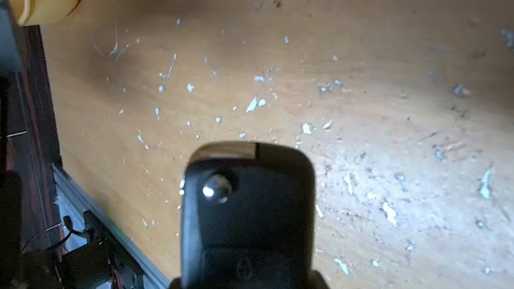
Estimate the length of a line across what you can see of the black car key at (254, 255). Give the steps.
True size ≈ 3.1 cm
Opposite edges: (181, 254), (311, 257)
Apparent size = √((311 − 181)² + (257 − 254)²) = 130 px
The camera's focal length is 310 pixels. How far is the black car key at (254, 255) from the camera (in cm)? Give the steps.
Depth = focal length × true size / apparent size = 310 × 3.1 / 130 = 7.4 cm
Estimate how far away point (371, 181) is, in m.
0.17
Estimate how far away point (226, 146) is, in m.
0.08
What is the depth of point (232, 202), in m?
0.07
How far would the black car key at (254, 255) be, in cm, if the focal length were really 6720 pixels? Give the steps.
Depth = focal length × true size / apparent size = 6720 × 3.1 / 130 = 160.2 cm
